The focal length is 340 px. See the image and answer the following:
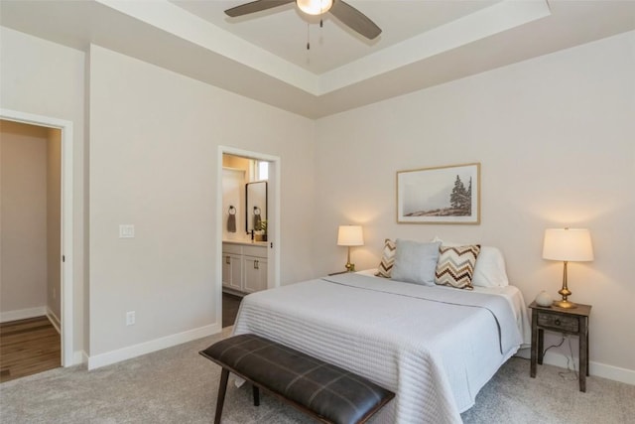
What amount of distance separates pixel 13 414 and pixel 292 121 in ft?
12.4

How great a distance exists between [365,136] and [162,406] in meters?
3.40

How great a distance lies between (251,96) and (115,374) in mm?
3029

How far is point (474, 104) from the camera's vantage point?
3.33 metres

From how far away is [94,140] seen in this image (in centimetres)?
281

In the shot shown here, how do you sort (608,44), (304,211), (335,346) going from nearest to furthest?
1. (335,346)
2. (608,44)
3. (304,211)

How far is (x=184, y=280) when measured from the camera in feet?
11.1

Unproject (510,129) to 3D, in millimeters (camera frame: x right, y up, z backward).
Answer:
(1772, 756, -3113)

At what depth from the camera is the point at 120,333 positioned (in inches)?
116

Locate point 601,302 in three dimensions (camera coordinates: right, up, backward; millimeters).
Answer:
(2237, -710, -2668)

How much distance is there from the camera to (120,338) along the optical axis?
2941mm

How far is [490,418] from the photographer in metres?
2.08

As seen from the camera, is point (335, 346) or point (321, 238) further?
point (321, 238)

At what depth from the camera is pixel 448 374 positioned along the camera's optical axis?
5.40ft

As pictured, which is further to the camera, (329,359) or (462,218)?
(462,218)

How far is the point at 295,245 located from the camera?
4543 mm

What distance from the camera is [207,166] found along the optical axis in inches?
141

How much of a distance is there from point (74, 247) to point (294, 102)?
2.73 metres

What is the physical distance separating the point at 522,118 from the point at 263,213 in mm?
3624

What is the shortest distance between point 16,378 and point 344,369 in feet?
8.52

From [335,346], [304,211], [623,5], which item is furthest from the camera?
[304,211]

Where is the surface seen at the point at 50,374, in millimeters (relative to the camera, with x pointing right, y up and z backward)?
(-2093, -1274, -2654)
